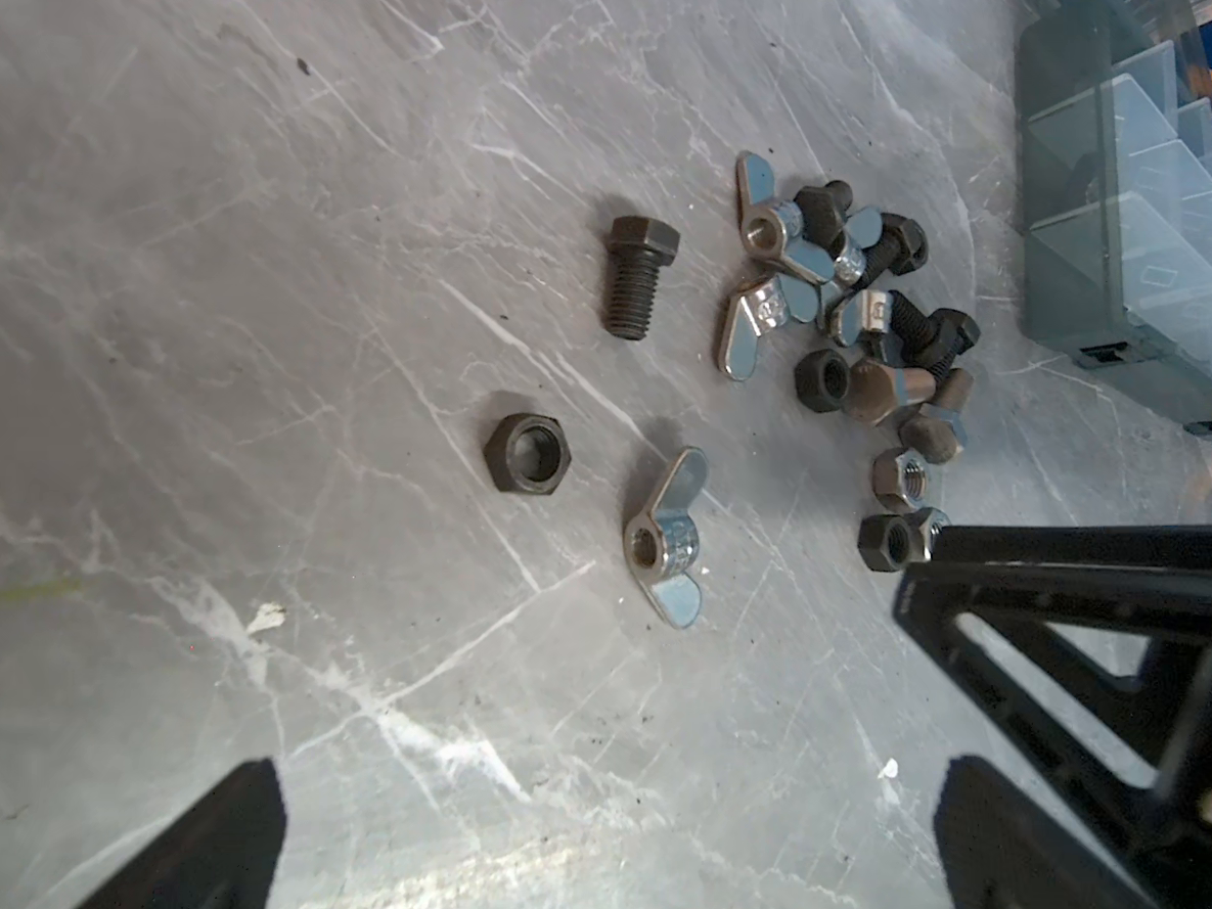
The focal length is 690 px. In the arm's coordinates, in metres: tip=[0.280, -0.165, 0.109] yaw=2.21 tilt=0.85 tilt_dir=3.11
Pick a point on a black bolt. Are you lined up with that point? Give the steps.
Black bolt: pixel (641, 242)
Going straight down, the gripper lands at: (379, 683)
Gap right in the image ≈ 0.067 m
Gap up in the image ≈ 0.116 m
Image right, in the arm's axes = (cos(yaw), sin(yaw)) = (cos(2.21), sin(2.21)) = (-0.597, 0.803)
Image up, in the arm's axes = (-sin(yaw), cos(yaw)) = (-0.803, -0.597)
Move = gap right · image right + gap up · image up = 0.067 · (-0.597, 0.803) + 0.116 · (-0.803, -0.597) = (-0.133, -0.015) m
Goal = tip + move = (0.280, -0.165) + (-0.133, -0.015) = (0.147, -0.180) m
Length of the move = √((-0.133)² + (-0.015)²) = 0.134 m
Lined up (within 0.02 m)? 0.134 ≥ 0.02, so no
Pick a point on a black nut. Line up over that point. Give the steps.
Black nut: pixel (526, 455)
Going straight down, the gripper lands at: (379, 683)
Gap right in the image ≈ 0.037 m
Gap up in the image ≈ 0.055 m
Image right, in the arm's axes = (cos(yaw), sin(yaw)) = (cos(2.21), sin(2.21)) = (-0.597, 0.803)
Image up, in the arm's axes = (-sin(yaw), cos(yaw)) = (-0.803, -0.597)
Move = gap right · image right + gap up · image up = 0.037 · (-0.597, 0.803) + 0.055 · (-0.803, -0.597) = (-0.066, -0.003) m
Goal = tip + move = (0.280, -0.165) + (-0.066, -0.003) = (0.214, -0.168) m
Length of the move = √((-0.066)² + (-0.003)²) = 0.066 m
Lined up before moving (within 0.02 m)? 0.066 ≥ 0.02, so no
